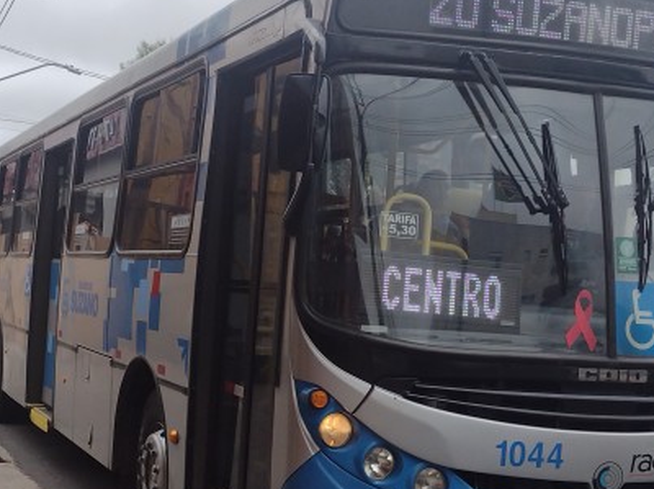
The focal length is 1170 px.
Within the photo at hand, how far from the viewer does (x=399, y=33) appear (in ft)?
16.6

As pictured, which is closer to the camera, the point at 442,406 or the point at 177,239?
the point at 442,406

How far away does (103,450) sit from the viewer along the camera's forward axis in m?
7.95

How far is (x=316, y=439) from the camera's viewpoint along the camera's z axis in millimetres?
4773

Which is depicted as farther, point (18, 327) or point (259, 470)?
point (18, 327)

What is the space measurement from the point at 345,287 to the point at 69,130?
5.86m

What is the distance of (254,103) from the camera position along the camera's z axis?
20.1 ft

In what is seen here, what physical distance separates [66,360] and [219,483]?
12.3ft

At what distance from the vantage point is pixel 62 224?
10156 mm

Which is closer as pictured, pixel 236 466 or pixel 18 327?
pixel 236 466

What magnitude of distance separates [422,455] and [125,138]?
4.27 meters

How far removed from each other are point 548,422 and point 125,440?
362 centimetres

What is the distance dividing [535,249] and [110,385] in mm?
3832

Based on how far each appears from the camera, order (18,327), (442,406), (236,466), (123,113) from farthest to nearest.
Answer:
(18,327) → (123,113) → (236,466) → (442,406)

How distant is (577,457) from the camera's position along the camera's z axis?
15.6 feet

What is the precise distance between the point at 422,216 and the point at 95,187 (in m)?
4.57

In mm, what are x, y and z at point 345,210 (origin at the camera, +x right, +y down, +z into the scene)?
(79, -143, 4908)

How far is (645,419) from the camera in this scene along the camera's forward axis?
4.88m

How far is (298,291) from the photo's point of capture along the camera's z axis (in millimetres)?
4960

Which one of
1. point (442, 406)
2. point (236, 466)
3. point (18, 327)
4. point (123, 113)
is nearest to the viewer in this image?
point (442, 406)

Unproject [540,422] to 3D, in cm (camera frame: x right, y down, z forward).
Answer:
(87, 73, 475)

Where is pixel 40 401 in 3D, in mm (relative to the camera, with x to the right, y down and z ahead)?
(-2585, 1415, 10609)

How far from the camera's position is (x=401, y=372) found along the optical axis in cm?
470
